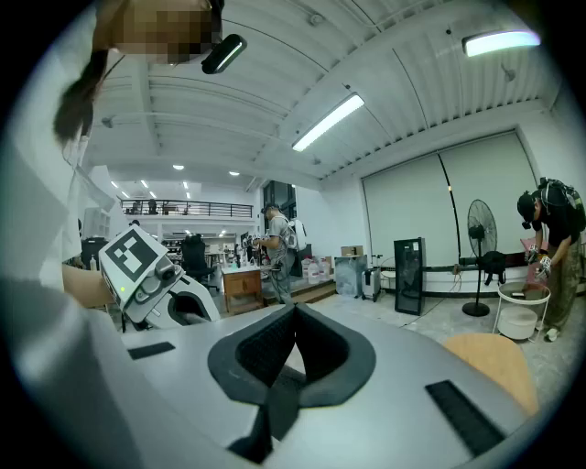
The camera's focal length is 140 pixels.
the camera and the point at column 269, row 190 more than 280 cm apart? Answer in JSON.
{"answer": true}
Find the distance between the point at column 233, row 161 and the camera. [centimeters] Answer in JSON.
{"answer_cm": 247.7}
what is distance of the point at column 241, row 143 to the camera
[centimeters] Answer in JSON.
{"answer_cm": 215.1}
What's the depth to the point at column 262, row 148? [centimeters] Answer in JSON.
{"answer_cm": 237.5}
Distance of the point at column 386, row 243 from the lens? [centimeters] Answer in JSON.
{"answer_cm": 272.6}
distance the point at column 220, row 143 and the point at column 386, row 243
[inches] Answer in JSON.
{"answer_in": 153.5}
